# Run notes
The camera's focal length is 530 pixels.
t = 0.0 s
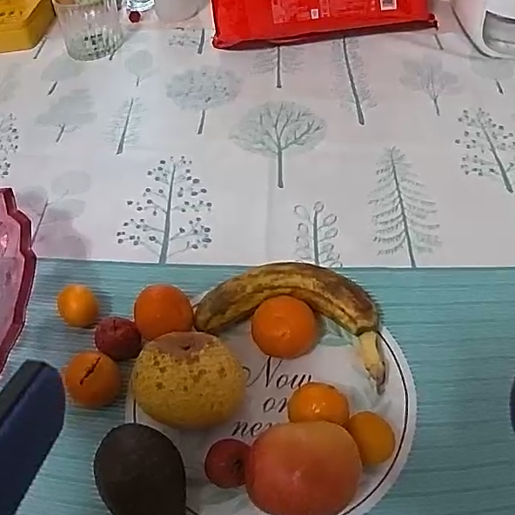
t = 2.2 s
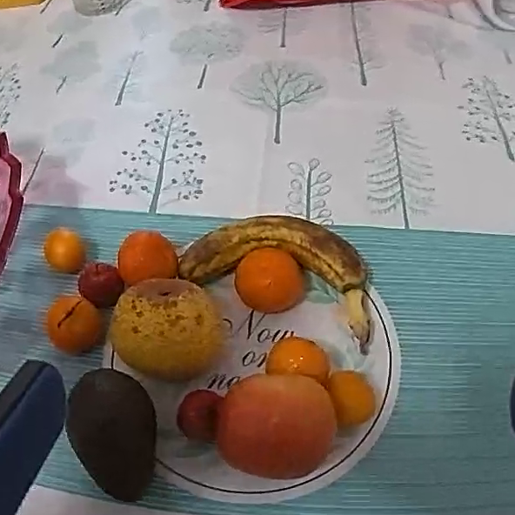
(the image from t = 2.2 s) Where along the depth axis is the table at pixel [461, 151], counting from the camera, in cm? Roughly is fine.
~48 cm
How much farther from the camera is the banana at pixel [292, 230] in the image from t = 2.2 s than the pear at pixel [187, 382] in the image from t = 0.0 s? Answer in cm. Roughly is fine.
8 cm
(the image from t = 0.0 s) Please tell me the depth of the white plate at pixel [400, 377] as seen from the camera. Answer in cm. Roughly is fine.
~37 cm
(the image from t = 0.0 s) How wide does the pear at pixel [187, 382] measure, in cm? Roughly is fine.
~7 cm
